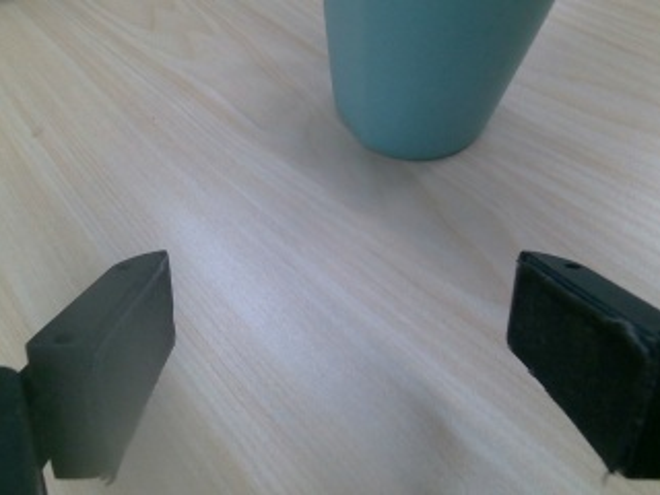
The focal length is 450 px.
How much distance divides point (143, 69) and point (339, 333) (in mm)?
181

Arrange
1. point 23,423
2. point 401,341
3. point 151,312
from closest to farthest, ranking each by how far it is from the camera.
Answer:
point 23,423
point 151,312
point 401,341

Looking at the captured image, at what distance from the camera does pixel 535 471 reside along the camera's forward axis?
0.135 meters

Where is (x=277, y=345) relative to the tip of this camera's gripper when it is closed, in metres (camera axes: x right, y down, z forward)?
(-0.020, 0.027, 0.041)

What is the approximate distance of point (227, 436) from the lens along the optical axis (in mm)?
138

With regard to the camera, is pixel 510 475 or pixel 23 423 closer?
pixel 23 423

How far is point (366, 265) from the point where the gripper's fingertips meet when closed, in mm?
59

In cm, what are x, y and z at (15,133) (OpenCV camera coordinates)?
(-15.5, -5.6, 21.0)

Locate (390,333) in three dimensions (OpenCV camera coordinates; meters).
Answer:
(0.021, 0.030, 0.156)

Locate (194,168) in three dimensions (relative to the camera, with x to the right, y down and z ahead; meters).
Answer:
(-0.060, -0.035, 0.197)

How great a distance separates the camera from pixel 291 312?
16.0 centimetres

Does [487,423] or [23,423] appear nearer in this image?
[23,423]

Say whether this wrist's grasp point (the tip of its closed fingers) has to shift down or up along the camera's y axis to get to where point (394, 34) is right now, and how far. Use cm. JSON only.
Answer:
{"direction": "up", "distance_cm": 7.5}

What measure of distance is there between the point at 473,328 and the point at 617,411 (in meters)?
0.086

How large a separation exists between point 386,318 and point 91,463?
11.0 cm

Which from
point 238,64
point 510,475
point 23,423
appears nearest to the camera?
point 23,423

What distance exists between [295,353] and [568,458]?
0.088 metres

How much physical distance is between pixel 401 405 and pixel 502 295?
0.055m

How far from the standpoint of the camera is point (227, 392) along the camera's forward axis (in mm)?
145

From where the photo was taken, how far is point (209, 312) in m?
0.160

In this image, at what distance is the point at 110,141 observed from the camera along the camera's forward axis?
20.6 centimetres

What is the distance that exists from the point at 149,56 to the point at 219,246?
137 mm

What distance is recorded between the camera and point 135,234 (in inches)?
7.01

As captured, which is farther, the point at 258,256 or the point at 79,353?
the point at 258,256

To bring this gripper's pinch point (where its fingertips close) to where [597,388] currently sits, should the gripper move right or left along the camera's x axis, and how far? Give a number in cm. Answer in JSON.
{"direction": "right", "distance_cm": 4.2}

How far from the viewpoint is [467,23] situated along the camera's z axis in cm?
13.7

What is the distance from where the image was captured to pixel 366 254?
173 millimetres
